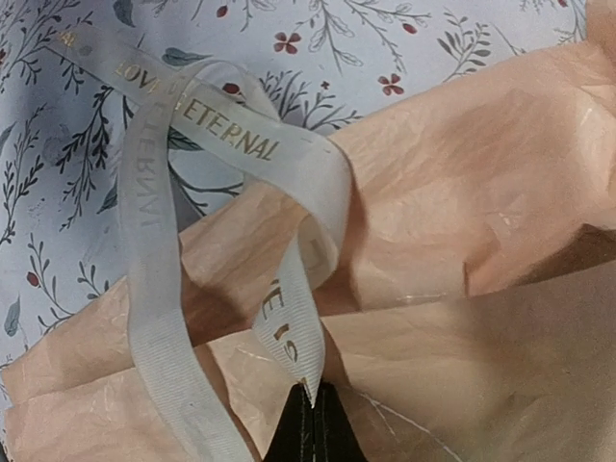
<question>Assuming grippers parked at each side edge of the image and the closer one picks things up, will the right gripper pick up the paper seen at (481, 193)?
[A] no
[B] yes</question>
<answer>B</answer>
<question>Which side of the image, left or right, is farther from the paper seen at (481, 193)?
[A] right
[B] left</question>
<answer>B</answer>
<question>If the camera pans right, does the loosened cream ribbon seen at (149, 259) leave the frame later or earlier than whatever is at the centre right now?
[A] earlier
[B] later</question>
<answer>A</answer>
